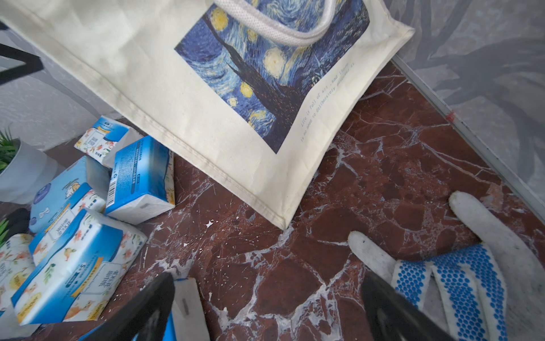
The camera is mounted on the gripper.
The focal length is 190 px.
Along the camera's depth axis, the canvas bag near [247, 102] relative to the tissue pack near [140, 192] is closer.
In image coordinates, the tissue pack lies on the following side of the gripper: left.
Vertical direction in the photo, the canvas bag near [247, 102] to the tissue pack: down.
The correct sideways move for the gripper to line up with the canvas bag near [247, 102] is to the left.
